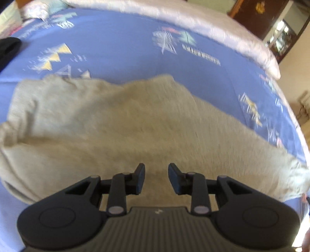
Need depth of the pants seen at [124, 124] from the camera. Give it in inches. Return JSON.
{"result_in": 7.6}

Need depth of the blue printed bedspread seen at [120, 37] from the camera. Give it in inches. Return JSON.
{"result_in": 14.4}

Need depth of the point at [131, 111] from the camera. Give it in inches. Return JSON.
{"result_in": 8.0}

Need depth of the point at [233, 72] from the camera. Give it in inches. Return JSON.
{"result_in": 18.8}

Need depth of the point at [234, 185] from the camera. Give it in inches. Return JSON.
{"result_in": 3.2}

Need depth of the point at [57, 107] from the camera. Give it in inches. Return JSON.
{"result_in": 6.0}

